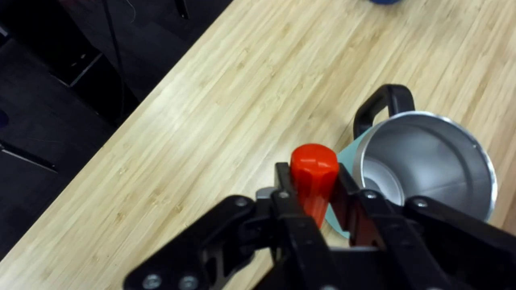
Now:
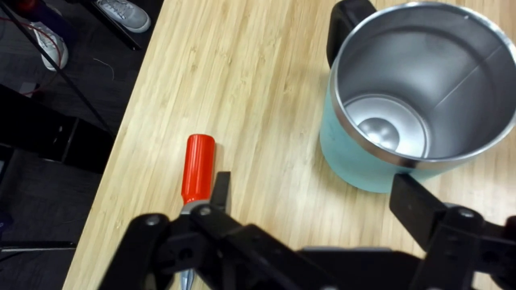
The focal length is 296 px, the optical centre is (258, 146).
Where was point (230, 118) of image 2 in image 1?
[255, 122]
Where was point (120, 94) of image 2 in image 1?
[132, 40]
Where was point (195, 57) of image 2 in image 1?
[245, 57]
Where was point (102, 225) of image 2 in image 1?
[108, 165]
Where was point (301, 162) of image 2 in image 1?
hidden
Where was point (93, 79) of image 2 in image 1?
[112, 14]
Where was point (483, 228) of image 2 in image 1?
on the gripper
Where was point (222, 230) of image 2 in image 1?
on the gripper
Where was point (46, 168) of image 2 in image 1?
[28, 77]
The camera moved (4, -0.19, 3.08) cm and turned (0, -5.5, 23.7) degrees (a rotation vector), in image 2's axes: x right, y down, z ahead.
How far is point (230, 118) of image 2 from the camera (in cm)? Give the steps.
Match in image 1: (255, 122)
Lens distortion: small
Without the rotation = (255, 122) rotated by (0, 5.5, -23.7) degrees = (273, 119)
Parallax in x = 273 - 230 = 43 px
Pixels from centre = 273 - 258 = 15 px
Depth = (focal length · move right - pixels from centre · move ahead) / parallax = (296 · 4 - 15 · 3.08) / 43 = (1184 - 46.2) / 43 = 1137.8 / 43 = 26.5 cm
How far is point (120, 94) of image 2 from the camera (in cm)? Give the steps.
Match in image 1: (132, 40)
Lens distortion: small
Without the rotation = (132, 40) rotated by (0, 5.5, -23.7) degrees = (133, 96)
Parallax in x = 133 - 120 = 13 px
Pixels from centre = 133 - 258 = -125 px
Depth = (focal length · move right - pixels from centre · move ahead) / parallax = (296 · 4 - (-125) · 3.08) / 13 = (1184 - (-385)) / 13 = 1569 / 13 = 120.7 cm
